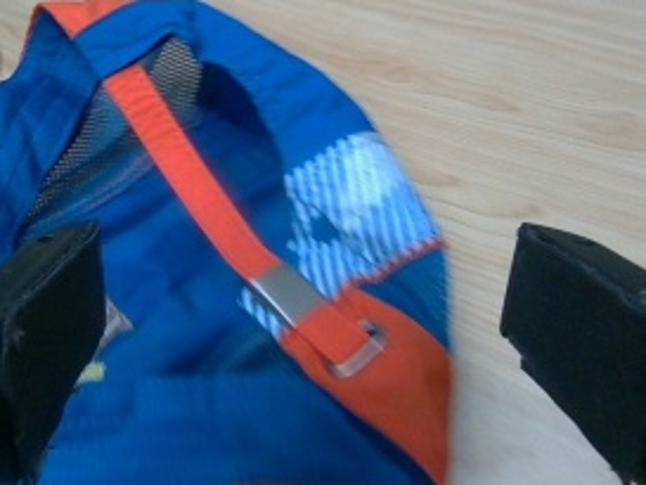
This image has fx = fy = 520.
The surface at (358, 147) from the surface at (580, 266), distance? Somewhere around 10.1 centimetres.
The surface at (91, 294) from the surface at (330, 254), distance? Somewhere around 9.5 centimetres.
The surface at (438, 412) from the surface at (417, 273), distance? Somewhere around 4.3 centimetres.
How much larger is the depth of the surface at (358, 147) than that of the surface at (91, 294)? 8.9 centimetres behind.
